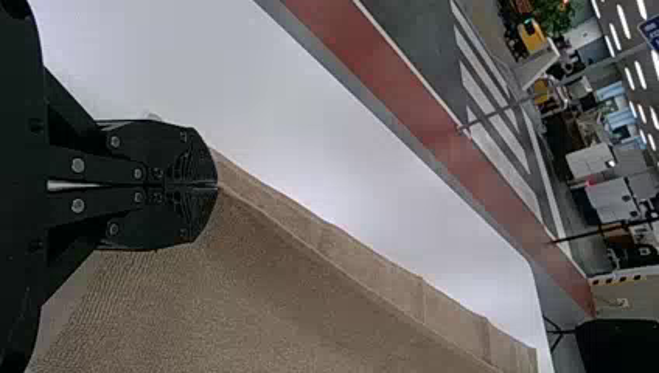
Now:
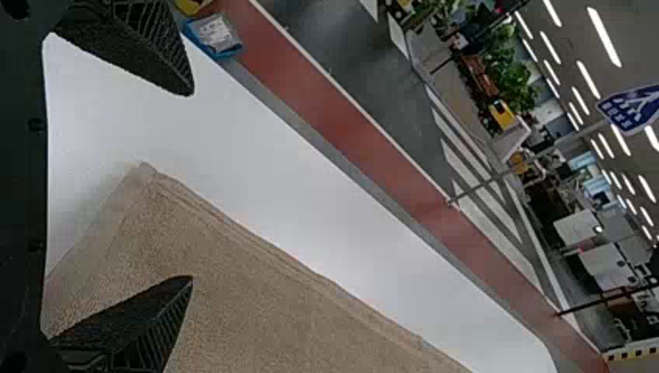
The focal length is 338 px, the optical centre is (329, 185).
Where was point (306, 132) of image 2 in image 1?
[316, 48]
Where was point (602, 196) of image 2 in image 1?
[623, 130]
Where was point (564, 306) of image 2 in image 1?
[561, 235]
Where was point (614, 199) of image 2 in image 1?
[636, 134]
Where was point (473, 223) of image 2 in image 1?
[482, 151]
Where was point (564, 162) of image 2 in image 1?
[590, 92]
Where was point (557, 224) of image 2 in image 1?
[569, 157]
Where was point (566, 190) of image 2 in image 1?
[586, 122]
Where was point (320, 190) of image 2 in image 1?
[318, 104]
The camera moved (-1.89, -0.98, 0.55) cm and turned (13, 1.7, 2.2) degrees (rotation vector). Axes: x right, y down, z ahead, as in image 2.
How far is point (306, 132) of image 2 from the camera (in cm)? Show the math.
Same point in image 1: (316, 48)
Lens distortion: small
Without the rotation = (316, 48) rotated by (-13, -1.7, -2.2) degrees = (303, 132)
Disparity in x = 303 − 306 = -3 px, too small to triangulate
Depth by eye ≈ 220.3 cm
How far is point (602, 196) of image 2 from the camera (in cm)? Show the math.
Same point in image 1: (623, 130)
Lens distortion: small
Without the rotation = (623, 130) rotated by (-13, -1.7, -2.2) degrees = (601, 197)
Disparity in x = 601 − 602 = -1 px, too small to triangulate
Depth by eye ≈ 721.9 cm
